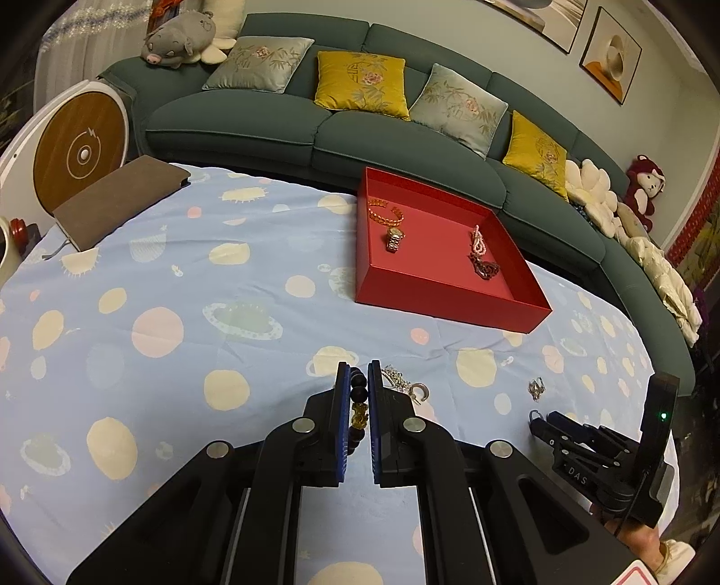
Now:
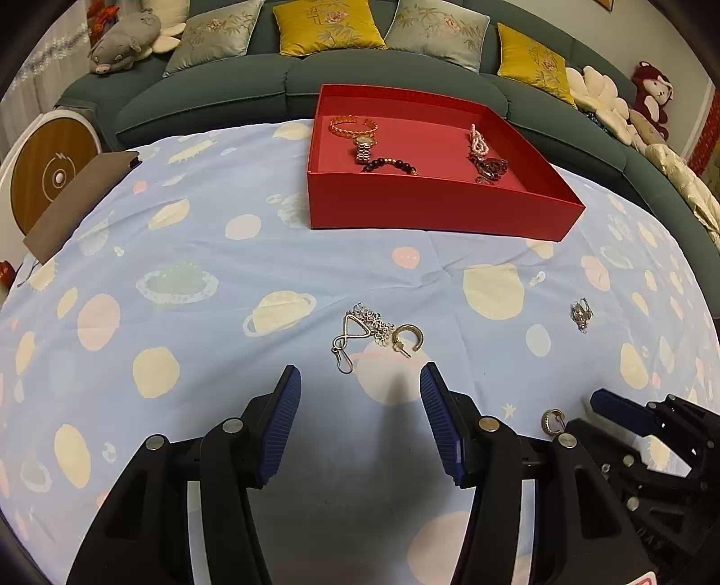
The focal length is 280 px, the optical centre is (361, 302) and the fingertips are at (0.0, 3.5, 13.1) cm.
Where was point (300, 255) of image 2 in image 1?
[347, 322]
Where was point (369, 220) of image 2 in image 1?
[397, 304]
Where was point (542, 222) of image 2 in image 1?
[516, 320]
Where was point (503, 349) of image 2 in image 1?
[478, 407]
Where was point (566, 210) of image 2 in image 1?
[536, 312]
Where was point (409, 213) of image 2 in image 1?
[425, 303]
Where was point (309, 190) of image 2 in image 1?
[357, 270]
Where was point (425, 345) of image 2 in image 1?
[429, 398]
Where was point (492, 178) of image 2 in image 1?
[484, 278]
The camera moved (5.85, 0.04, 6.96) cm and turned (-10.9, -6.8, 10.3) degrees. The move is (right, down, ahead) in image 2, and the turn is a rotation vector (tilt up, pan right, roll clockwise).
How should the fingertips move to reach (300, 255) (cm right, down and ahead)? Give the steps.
Match in image 1: (347, 322)
Lens distortion: small
Without the rotation = (347, 322) rotated by (10.9, 6.8, -10.3) degrees = (379, 268)
Disparity in x = 379 - 300 = 79 px
Pixels from centre = 379 - 361 = 18 px
Depth = (focal length * move right - pixels from centre * move ahead) / disparity = (280 * 5.85 - 18 * 6.96) / 79 = (1638 - 125.28) / 79 = 1512.72 / 79 = 19.1 cm
Right of the camera = (x - centre x) * depth / focal length = (300 - 361) * 19.1 / 280 = -4.2 cm
Down from the camera = (y - centre y) * depth / focal length = (255 - 302) * 19.1 / 280 = -3.2 cm
From the fingertips = (right, down, depth) - fingertips = (-4.2, -3.2, 19.1) - (0.0, 3.5, 13.1) = (-4.2, -6.7, 6.0) cm
Between the fingers? no
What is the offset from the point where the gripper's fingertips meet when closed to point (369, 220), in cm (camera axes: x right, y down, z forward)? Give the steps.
Match in image 1: (397, 304)
Lens distortion: small
Without the rotation = (397, 304) rotated by (10.9, 6.8, -10.3) degrees = (427, 240)
Disparity in x = 427 - 369 = 58 px
Pixels from centre = 427 - 361 = 66 px
Depth = (focal length * move right - pixels from centre * move ahead) / disparity = (280 * 5.85 - 66 * 6.96) / 58 = (1638 - 459.36) / 58 = 1178.64 / 58 = 20.3 cm
Right of the camera ≈ 0.6 cm
Down from the camera ≈ -6.1 cm
From the fingertips = (right, down, depth) - fingertips = (0.6, -6.1, 20.3) - (0.0, 3.5, 13.1) = (0.6, -9.6, 7.2) cm
Between the fingers? no
